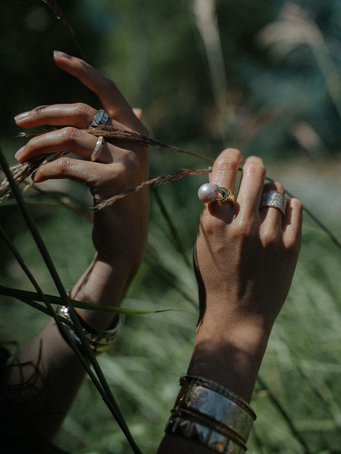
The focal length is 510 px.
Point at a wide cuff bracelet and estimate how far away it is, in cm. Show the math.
Position in the image: (92, 333)
Edges: (56, 313), (113, 341)
Apparent size = √((113 − 56)² + (341 − 313)²) = 64 px
True size ≈ 5.3 cm
Distance = focal length × true size ÷ apparent size = 510 × 5.3 ÷ 64 = 42.2 cm
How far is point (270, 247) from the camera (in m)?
0.366
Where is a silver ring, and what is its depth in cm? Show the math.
Position in the image: (98, 149)
Edges: (92, 160), (102, 136)
Apparent size = √((102 − 92)² + (160 − 136)²) = 26 px
True size ≈ 2.0 cm
Distance = focal length × true size ÷ apparent size = 510 × 2.0 ÷ 26 = 39.2 cm
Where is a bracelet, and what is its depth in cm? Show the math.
Position in the image: (215, 408)
Edges: (180, 391), (251, 427)
Apparent size = √((251 − 180)² + (427 − 391)²) = 80 px
True size ≈ 5.1 cm
Distance = focal length × true size ÷ apparent size = 510 × 5.1 ÷ 80 = 32.5 cm
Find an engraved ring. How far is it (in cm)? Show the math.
Position in the image: (273, 200)
Edges: (261, 196), (285, 205)
Apparent size = √((285 − 261)² + (205 − 196)²) = 26 px
True size ≈ 1.9 cm
Distance = focal length × true size ÷ apparent size = 510 × 1.9 ÷ 26 = 37.3 cm
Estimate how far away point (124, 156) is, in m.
0.392
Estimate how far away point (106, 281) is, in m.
0.427
